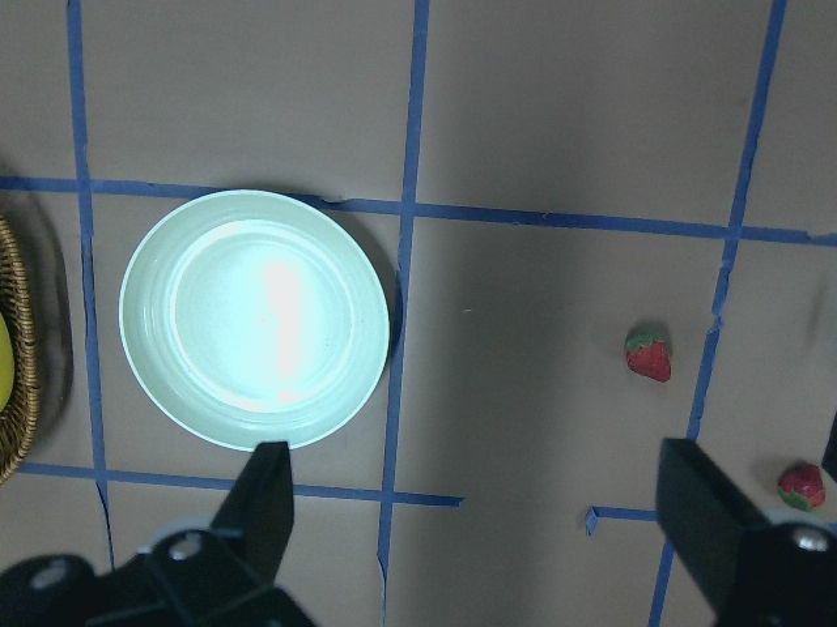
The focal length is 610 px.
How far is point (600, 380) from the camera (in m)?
0.47
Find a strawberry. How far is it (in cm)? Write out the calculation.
Pixel: (646, 349)
Endpoints: (645, 333), (650, 378)
Span in pixels = sqrt((650 - 645)^2 + (378 - 333)^2) = 45 px
Real span ≈ 3.2 cm
Distance = focal length * real span / span in pixels = 610 * 3.2 / 45 = 43.4 cm
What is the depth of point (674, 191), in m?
0.44
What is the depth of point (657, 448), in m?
0.49
